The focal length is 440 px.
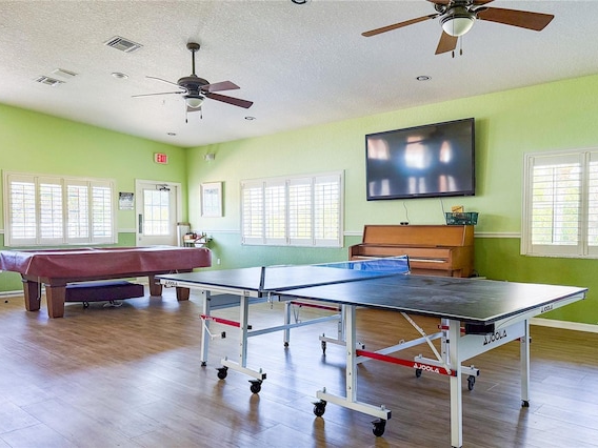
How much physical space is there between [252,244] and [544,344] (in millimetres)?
5225

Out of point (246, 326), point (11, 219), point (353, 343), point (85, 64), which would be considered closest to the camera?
point (353, 343)

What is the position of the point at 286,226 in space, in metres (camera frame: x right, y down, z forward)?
(-0.22, 0.05, 7.73)

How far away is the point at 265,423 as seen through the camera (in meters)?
2.46

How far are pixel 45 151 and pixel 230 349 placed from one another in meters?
5.53

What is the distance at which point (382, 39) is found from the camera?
4121mm

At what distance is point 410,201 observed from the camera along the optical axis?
20.3 ft

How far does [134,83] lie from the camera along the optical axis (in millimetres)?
5608

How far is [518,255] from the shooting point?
5.31 meters

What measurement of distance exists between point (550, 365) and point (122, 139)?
7.71m

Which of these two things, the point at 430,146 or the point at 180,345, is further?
the point at 430,146

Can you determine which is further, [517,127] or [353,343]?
[517,127]

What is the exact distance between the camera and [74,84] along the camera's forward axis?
19.0 ft

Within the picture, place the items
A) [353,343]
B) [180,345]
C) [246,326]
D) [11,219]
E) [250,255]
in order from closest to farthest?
[353,343] < [246,326] < [180,345] < [11,219] < [250,255]

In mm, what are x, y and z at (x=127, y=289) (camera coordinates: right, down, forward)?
(-2459, 945, 6266)

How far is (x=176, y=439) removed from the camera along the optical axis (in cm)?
226

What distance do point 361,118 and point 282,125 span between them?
139 cm

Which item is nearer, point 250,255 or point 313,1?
point 313,1

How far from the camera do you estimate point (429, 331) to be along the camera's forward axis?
187 inches

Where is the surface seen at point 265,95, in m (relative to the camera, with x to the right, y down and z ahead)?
(-0.44, -1.72, 5.84)

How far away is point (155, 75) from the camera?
523 cm

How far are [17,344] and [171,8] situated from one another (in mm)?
3392

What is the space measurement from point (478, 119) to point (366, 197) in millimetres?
1841
